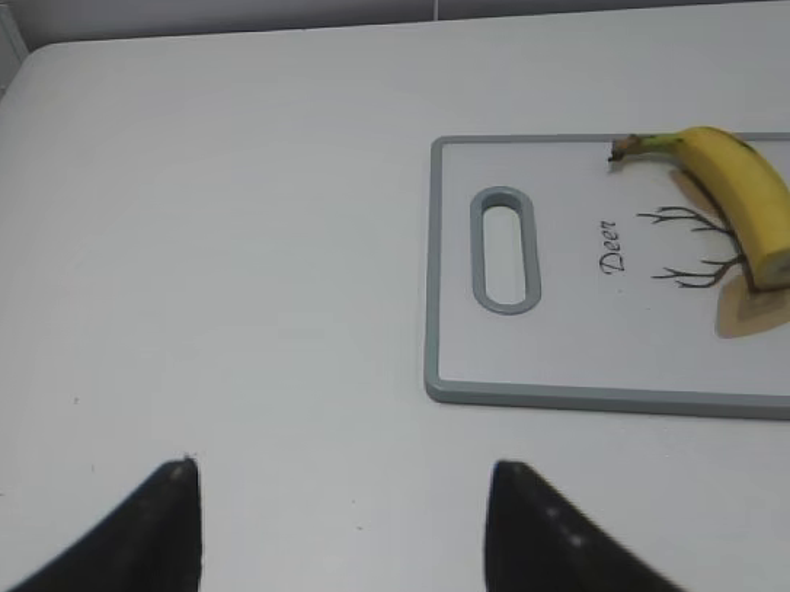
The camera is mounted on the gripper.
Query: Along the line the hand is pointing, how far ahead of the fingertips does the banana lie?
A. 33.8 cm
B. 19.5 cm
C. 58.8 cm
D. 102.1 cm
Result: A
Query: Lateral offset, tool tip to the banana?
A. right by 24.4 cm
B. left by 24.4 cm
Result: A
